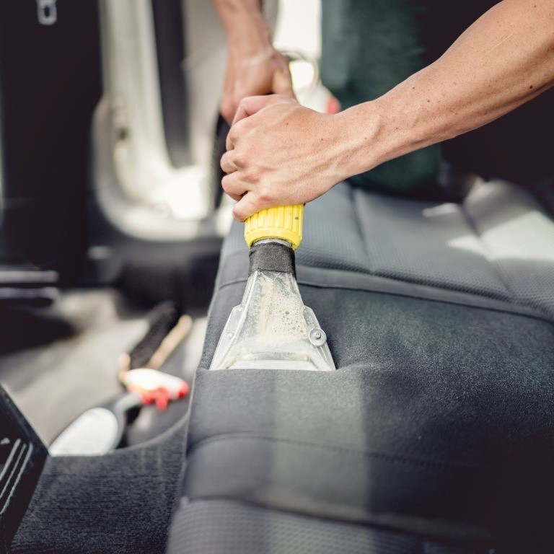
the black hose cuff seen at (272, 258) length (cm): 4
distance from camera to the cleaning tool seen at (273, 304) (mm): 710
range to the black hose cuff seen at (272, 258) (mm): 726
